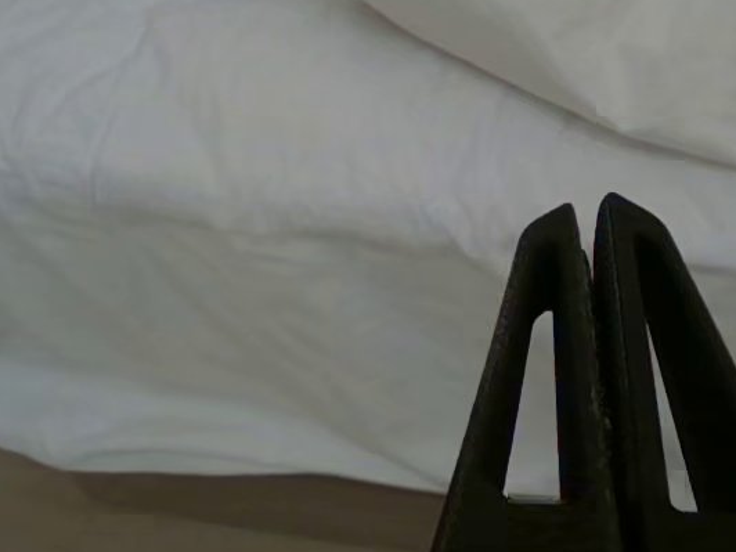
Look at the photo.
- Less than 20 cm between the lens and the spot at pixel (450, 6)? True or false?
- False.
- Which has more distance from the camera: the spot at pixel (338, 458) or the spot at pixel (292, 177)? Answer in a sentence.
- Out of the spot at pixel (292, 177) and the spot at pixel (338, 458), the one further from the camera is the spot at pixel (338, 458).
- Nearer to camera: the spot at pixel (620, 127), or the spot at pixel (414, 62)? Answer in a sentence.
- Of the two, the spot at pixel (620, 127) and the spot at pixel (414, 62), the one nearest the camera is the spot at pixel (620, 127).
